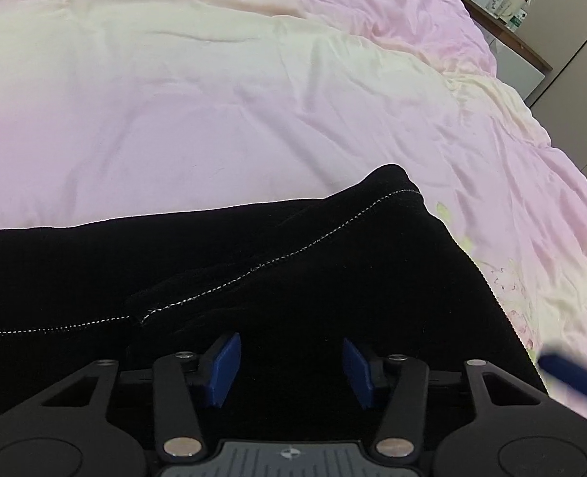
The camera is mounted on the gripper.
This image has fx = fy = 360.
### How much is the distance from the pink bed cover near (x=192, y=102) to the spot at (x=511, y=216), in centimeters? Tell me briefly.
They're about 37.1 centimetres apart.

